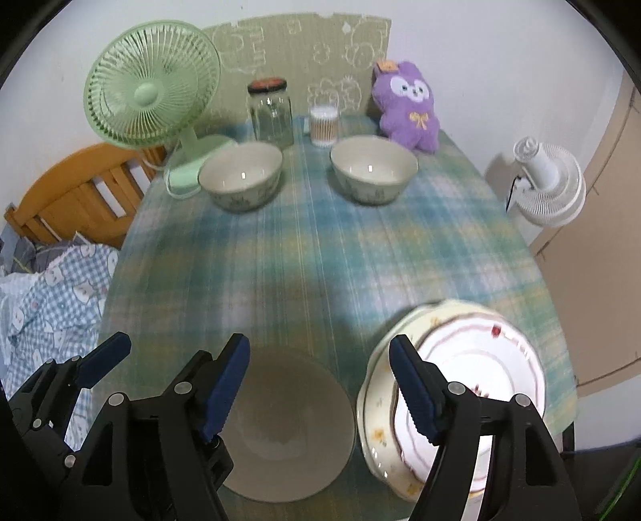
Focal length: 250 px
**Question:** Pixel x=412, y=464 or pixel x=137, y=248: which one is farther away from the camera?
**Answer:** pixel x=137, y=248

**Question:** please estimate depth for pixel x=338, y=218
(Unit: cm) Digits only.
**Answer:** 34.4

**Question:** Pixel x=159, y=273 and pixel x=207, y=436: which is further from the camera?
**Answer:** pixel x=159, y=273

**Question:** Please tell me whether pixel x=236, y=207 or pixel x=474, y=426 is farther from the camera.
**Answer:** pixel x=236, y=207

